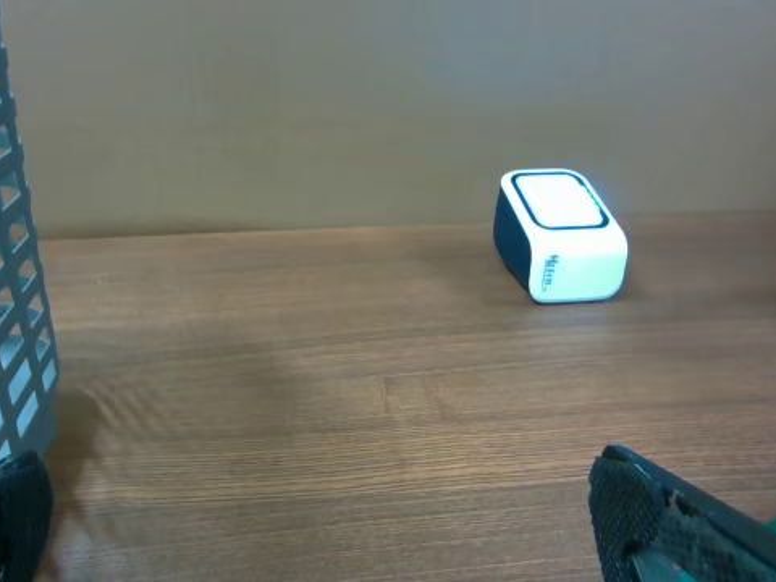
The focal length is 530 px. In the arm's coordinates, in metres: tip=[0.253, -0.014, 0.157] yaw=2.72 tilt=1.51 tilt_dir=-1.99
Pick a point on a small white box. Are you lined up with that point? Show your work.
Small white box: at (560, 241)
Spot straight below the gripper: below the image
Error right in the image ~ 0.199 m
Error up in the image ~ 0.347 m
Image right, in the arm's axes = (cos(yaw), sin(yaw)) = (cos(2.72), sin(2.72)) = (-0.912, 0.409)
Image up, in the arm's axes = (-sin(yaw), cos(yaw)) = (-0.409, -0.912)
Move = error right * image right + error up * image up = 0.199 * (-0.912, 0.409) + 0.347 * (-0.409, -0.912) = (-0.323, -0.235) m
New position = tip + move = (0.253, -0.014) + (-0.323, -0.235) = (-0.070, -0.249) m
Length of the move = sqrt((-0.323)**2 + (-0.235)**2) = 0.399 m
Lined up (within 0.02 m)? 0.399 >= 0.02, so no
